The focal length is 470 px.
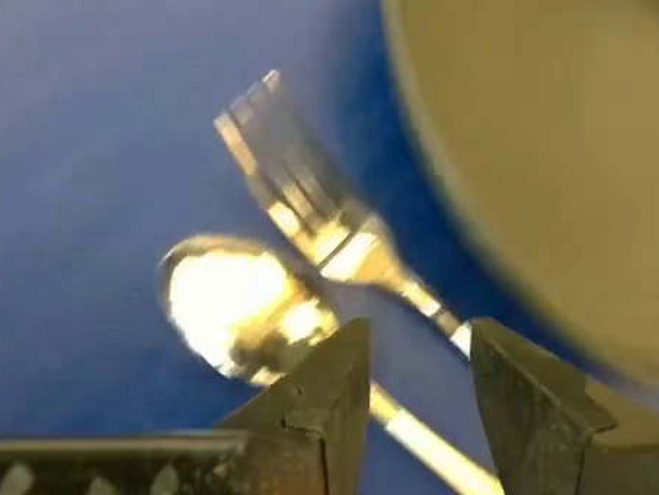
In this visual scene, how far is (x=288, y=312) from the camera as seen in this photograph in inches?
5.46

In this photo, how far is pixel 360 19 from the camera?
17.8cm

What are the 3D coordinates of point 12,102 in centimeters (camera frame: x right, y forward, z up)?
(-8.5, 13.6, 3.9)

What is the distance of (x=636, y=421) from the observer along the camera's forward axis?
0.06 m

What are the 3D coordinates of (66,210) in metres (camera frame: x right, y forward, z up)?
(-0.069, 0.132, 0.010)

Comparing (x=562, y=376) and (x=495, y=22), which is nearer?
(x=562, y=376)

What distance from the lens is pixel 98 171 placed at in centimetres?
13.7

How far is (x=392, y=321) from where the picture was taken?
0.490 feet

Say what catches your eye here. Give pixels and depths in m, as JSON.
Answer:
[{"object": "plate", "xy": [621, 163], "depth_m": 0.190}, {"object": "spoon", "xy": [232, 306], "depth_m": 0.135}]

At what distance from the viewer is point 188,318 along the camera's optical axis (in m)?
0.13

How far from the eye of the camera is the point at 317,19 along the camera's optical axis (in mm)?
174

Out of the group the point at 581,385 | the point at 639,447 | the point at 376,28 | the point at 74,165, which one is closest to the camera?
the point at 639,447

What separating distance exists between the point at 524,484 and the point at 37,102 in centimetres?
15.0

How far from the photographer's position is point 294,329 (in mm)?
137

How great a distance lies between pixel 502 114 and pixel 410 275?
7.4cm

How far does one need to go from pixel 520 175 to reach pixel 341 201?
0.231 feet

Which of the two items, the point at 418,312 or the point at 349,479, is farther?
the point at 418,312

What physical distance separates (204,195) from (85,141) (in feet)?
0.11
